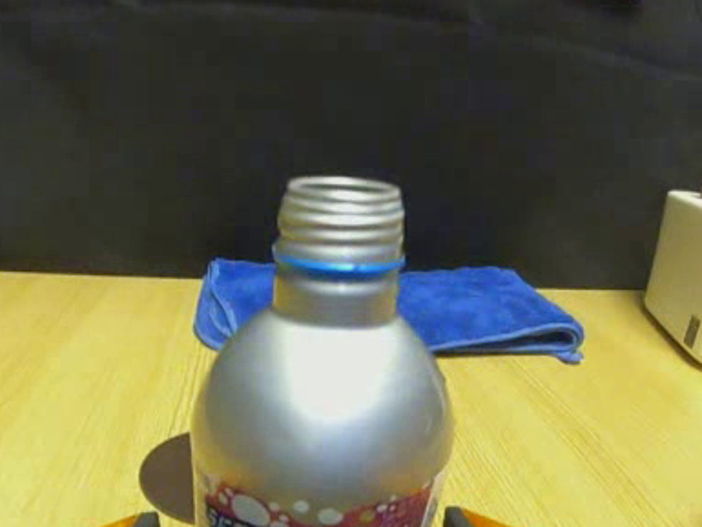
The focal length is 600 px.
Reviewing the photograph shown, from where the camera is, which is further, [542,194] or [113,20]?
[542,194]

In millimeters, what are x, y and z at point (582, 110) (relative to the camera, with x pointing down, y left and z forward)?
(-184, -248, 567)

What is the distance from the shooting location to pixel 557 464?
31.6cm

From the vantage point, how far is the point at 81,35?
44.2 cm

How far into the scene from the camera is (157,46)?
463mm

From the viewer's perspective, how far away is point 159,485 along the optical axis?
0.263 meters

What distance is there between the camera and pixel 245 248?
0.567m

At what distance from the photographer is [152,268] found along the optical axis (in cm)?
55.5

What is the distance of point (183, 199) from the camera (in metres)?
0.531

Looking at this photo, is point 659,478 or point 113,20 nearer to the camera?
point 659,478

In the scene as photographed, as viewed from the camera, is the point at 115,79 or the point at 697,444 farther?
the point at 115,79

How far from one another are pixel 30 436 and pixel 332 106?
402 mm

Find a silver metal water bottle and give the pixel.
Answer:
[321, 464]

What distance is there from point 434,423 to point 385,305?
3.0cm

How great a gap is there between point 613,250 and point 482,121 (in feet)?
0.785

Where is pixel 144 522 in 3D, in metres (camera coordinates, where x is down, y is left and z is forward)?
(0.074, 0.050, 0.126)

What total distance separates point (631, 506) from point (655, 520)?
0.71 inches

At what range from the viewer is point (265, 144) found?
1.723 feet
